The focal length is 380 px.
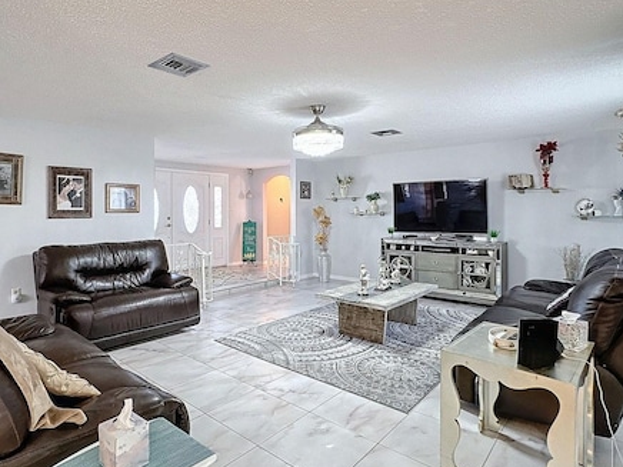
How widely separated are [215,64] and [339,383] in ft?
8.13

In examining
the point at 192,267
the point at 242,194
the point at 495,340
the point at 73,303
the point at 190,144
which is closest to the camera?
the point at 495,340

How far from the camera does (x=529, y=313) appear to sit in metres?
3.29

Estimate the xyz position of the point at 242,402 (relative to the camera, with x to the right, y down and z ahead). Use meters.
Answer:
(-0.50, 1.15, 2.68)

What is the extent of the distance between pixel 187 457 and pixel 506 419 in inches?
81.5

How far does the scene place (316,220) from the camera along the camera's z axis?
7.69 metres

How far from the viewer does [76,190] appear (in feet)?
13.9

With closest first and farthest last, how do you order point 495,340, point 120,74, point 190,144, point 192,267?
point 495,340, point 120,74, point 190,144, point 192,267

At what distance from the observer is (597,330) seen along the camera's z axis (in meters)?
2.16

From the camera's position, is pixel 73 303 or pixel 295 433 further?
pixel 73 303

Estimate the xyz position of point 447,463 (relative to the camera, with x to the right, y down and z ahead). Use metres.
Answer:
(0.63, 1.09, 2.00)

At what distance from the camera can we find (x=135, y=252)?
434 cm

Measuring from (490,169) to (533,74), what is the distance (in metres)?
3.05

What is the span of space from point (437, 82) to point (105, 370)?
303cm

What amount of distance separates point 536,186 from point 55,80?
576cm

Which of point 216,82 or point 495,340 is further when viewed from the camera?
point 216,82

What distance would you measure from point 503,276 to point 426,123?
262 cm

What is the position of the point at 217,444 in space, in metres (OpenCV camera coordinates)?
(-0.54, 1.18, 2.18)

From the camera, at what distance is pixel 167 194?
742 cm

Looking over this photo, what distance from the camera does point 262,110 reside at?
3693 mm

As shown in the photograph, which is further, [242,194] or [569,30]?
[242,194]

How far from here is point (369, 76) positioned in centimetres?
286

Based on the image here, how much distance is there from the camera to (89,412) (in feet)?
4.60
